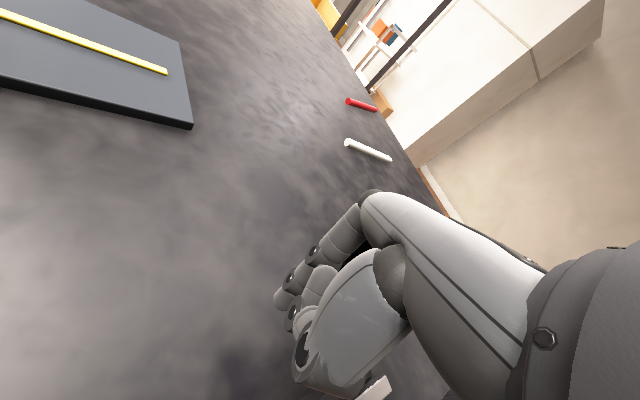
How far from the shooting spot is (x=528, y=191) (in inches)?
104.06

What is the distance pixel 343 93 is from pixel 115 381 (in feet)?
2.158

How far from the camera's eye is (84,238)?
161 mm

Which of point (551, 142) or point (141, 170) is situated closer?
point (141, 170)

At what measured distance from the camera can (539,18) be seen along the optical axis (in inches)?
80.49

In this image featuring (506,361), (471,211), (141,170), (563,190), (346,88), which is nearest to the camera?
(506,361)

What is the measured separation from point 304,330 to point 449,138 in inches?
130.84

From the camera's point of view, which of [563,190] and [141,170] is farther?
[563,190]

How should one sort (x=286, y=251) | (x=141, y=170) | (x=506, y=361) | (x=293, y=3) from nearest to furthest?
(x=506, y=361) < (x=141, y=170) < (x=286, y=251) < (x=293, y=3)

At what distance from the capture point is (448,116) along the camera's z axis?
8.330ft

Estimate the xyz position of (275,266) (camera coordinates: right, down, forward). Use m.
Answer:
(-0.042, 0.062, 0.239)

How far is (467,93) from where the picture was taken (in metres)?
2.392

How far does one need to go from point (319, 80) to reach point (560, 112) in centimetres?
309.3

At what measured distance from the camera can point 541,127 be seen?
259.7 cm

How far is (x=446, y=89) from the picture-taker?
253.0 centimetres

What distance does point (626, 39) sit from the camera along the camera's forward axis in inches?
87.56

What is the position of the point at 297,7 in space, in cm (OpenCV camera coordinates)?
(-7.5, -63.9, 84.5)

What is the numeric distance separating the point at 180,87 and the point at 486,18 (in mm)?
3044

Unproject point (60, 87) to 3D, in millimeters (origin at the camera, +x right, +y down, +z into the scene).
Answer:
(-195, -84, 191)

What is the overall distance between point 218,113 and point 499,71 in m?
2.745

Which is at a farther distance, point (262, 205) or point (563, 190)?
point (563, 190)

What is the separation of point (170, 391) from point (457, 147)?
11.751 ft

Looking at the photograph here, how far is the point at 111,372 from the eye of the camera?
0.449ft
